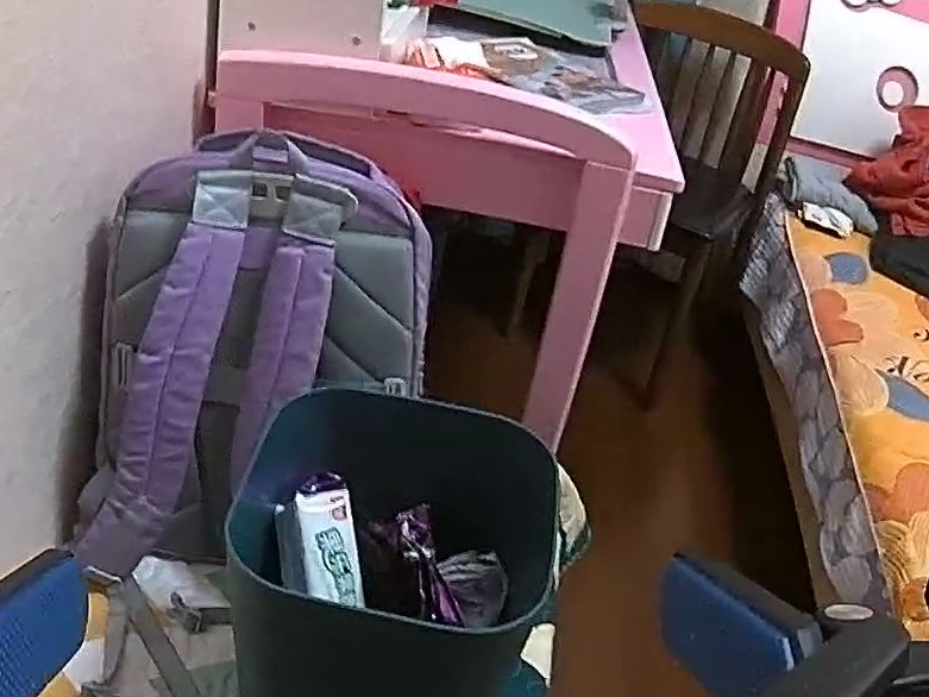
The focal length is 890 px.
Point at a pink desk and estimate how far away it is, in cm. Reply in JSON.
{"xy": [504, 124], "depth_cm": 94.4}
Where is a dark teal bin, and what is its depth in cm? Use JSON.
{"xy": [391, 659], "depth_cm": 54.2}
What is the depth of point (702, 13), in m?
1.758
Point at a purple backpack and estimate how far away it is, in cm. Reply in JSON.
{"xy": [243, 314], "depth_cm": 78.8}
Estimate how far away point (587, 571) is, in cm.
142.6
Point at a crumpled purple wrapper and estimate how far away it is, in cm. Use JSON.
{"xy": [427, 564], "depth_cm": 65.5}
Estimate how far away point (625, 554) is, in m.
1.466
